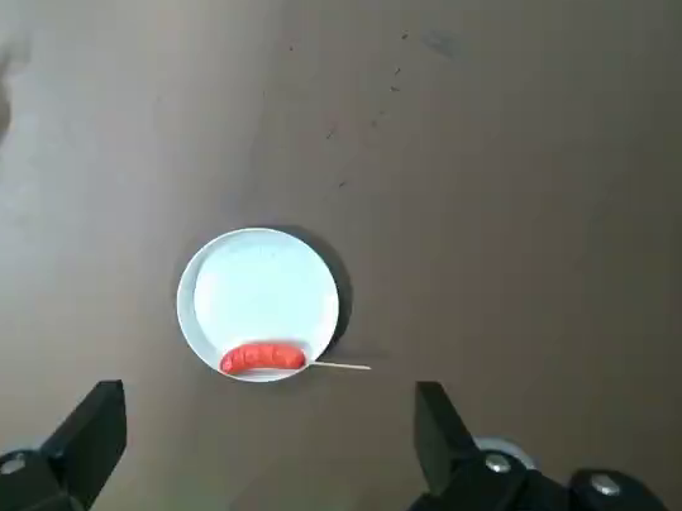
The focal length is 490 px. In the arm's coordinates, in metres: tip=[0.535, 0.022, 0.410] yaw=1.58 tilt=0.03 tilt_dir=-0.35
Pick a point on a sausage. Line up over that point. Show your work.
Sausage: at (249, 357)
Where the gripper would land: (297, 211)
Gap right in the image ≈ -0.057 m
Gap up in the image ≈ -0.163 m
Image right, in the arm's axes = (cos(yaw), sin(yaw)) = (cos(1.58), sin(1.58)) = (-0.009, 1.000)
Image up, in the arm's axes = (-sin(yaw), cos(yaw)) = (-1.000, -0.009)
Move = gap right × image right + gap up × image up = -0.057 × (-0.009, 1.000) + (-0.163) × (-1.000, -0.009) = (0.164, -0.056) m
Goal = tip + move = (0.535, 0.022) + (0.164, -0.056) = (0.699, -0.034) m
Length of the move = √(0.164² + (-0.056)²) = 0.173 m
Already lined up (within 0.02 m)? 0.173 ≥ 0.02, so no
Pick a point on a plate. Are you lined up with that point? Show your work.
Plate: at (254, 285)
Where the gripper would land: (297, 211)
Gap right in the image ≈ -0.051 m
Gap up in the image ≈ -0.085 m
Image right, in the arm's axes = (cos(yaw), sin(yaw)) = (cos(1.58), sin(1.58)) = (-0.009, 1.000)
Image up, in the arm's axes = (-sin(yaw), cos(yaw)) = (-1.000, -0.009)
Move = gap right × image right + gap up × image up = -0.051 × (-0.009, 1.000) + (-0.085) × (-1.000, -0.009) = (0.085, -0.050) m
Goal = tip + move = (0.535, 0.022) + (0.085, -0.050) = (0.620, -0.028) m
Length of the move = √(0.085² + (-0.050)²) = 0.099 m
Lined up (within 0.02 m)? 0.099 ≥ 0.02, so no
